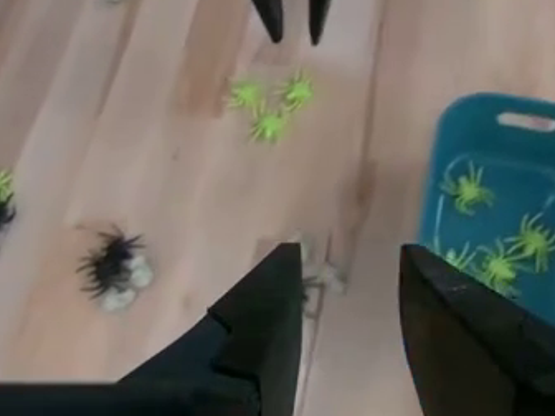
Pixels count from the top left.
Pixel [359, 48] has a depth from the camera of 38cm.
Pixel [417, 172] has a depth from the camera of 34cm.
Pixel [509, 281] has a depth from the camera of 30cm.
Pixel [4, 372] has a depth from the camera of 33cm.
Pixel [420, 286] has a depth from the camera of 9cm.
